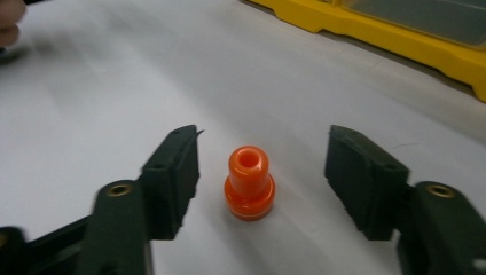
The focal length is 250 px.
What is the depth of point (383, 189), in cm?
7.2
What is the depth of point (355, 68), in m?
0.20
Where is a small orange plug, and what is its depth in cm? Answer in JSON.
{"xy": [250, 183], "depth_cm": 11.0}
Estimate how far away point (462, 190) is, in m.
0.13
